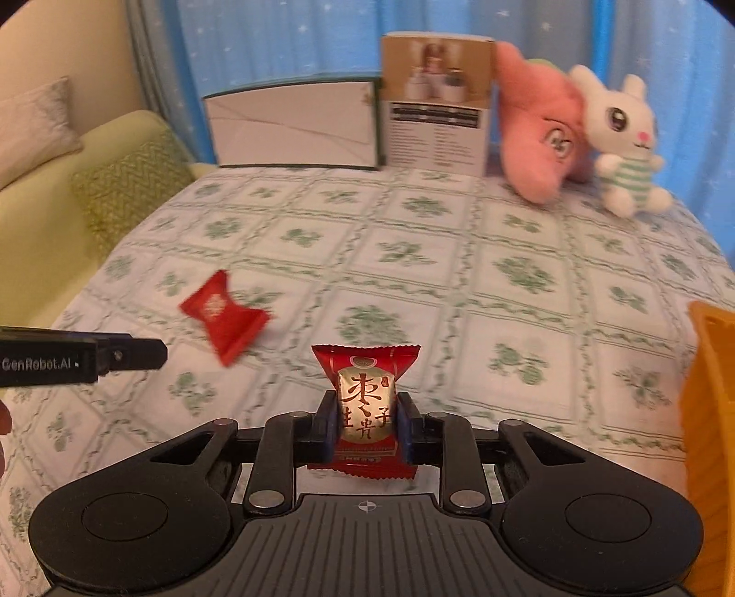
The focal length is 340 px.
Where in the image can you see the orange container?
(709, 396)

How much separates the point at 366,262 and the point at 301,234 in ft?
0.268

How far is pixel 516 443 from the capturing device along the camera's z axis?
0.243ft

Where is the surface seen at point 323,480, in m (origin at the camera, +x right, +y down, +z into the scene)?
(-0.022, 0.086, 0.168)

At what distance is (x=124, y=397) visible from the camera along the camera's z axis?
209mm

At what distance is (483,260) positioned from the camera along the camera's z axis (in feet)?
0.919

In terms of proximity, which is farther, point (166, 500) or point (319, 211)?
point (319, 211)

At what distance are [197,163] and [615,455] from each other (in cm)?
136.0

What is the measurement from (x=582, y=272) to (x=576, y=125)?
21.4 cm

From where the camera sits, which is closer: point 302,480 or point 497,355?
point 302,480

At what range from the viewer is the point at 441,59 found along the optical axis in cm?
31.2

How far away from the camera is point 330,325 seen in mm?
245

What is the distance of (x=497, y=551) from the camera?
1.68 inches

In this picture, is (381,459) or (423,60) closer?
(381,459)

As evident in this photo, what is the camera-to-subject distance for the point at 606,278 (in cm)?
25.7

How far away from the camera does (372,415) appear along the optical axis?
12.7 centimetres

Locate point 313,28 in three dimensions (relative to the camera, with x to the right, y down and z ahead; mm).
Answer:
(-124, -689, 597)

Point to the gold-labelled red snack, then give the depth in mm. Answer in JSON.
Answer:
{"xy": [366, 405], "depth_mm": 129}

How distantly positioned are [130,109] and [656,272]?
1767 mm
